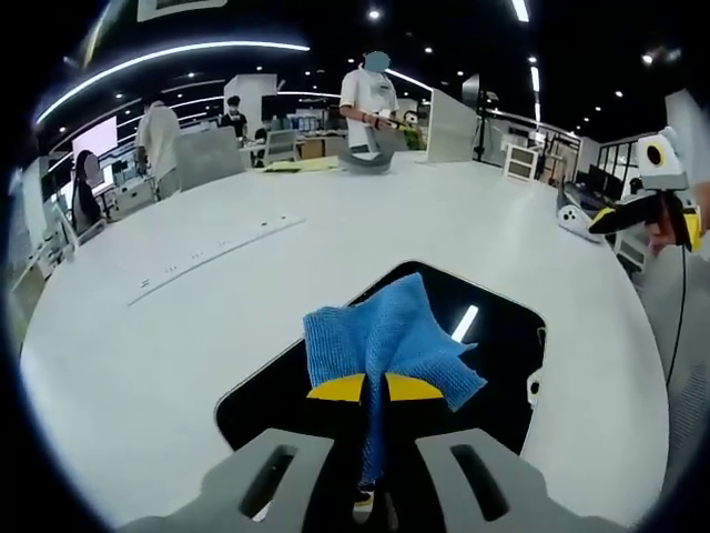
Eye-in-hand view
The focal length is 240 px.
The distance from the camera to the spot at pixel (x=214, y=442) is 8.6 cm.
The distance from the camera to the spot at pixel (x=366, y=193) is 46.4 cm.
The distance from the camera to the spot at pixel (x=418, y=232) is 31.8 cm.
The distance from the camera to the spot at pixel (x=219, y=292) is 19.7 cm.
